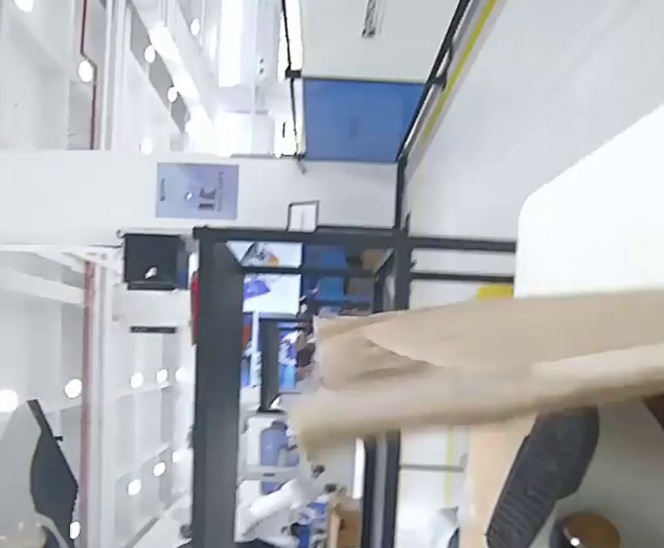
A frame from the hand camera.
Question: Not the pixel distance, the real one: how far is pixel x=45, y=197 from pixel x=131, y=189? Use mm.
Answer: 619

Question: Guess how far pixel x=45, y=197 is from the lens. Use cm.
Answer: 353.4

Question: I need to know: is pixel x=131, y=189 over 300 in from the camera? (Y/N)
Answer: N

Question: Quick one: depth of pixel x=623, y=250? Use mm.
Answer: 480

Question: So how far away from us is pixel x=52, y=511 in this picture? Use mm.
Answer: 88

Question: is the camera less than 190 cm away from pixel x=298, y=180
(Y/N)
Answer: N

